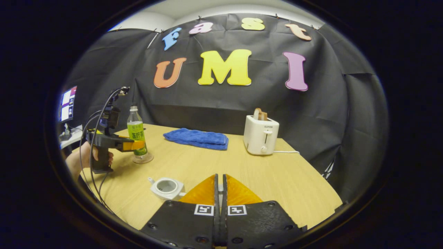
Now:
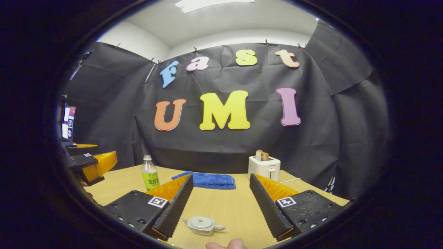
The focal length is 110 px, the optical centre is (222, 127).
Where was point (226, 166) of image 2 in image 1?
[223, 126]
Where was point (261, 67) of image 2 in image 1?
[268, 33]
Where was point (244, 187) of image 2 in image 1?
[236, 150]
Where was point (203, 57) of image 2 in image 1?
[207, 23]
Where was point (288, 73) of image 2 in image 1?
[298, 42]
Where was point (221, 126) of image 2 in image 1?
[220, 81]
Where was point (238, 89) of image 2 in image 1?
[241, 48]
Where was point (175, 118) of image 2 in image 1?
[174, 75]
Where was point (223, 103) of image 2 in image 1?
[224, 60]
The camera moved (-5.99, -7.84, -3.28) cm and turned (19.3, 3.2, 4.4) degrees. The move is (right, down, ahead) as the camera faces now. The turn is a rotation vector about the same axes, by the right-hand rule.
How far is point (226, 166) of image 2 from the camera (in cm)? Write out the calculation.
In image 1: (223, 126)
Lens distortion: too large to triangulate
Estimated depth ≈ 71.1 cm
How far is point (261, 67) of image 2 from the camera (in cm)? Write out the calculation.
In image 1: (268, 33)
Lens distortion: too large to triangulate
Estimated depth ≈ 75.1 cm
